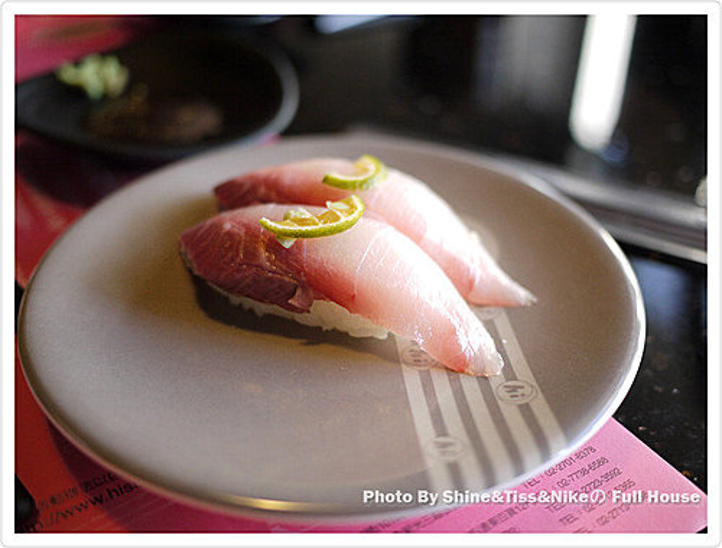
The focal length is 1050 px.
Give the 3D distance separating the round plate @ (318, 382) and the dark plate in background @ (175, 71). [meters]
About 0.233 meters
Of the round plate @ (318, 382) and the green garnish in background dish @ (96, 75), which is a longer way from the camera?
The green garnish in background dish
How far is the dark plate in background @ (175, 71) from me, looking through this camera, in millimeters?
About 451 millimeters
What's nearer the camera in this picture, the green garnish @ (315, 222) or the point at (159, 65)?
The green garnish @ (315, 222)
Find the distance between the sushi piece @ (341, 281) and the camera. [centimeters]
About 27.1 centimeters
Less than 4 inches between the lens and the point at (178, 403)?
No
